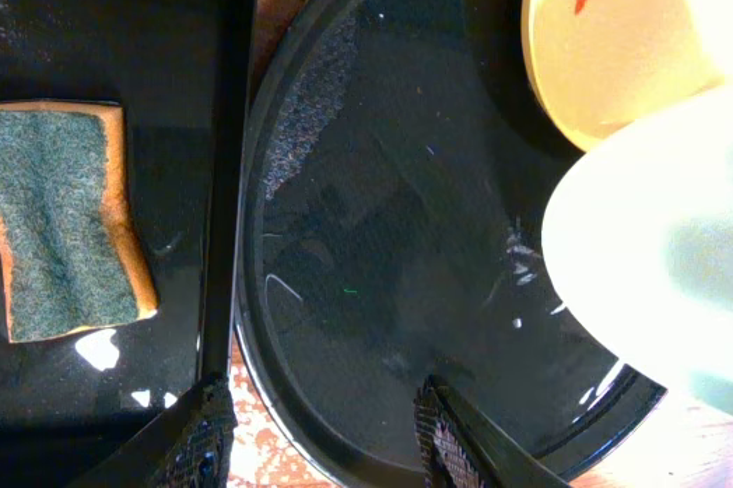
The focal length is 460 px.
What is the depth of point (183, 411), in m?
0.07
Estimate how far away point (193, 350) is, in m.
0.22
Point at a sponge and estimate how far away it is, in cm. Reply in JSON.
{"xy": [63, 214], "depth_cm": 17.4}
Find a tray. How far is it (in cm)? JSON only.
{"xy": [392, 264], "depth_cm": 25.3}
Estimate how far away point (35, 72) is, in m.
0.18
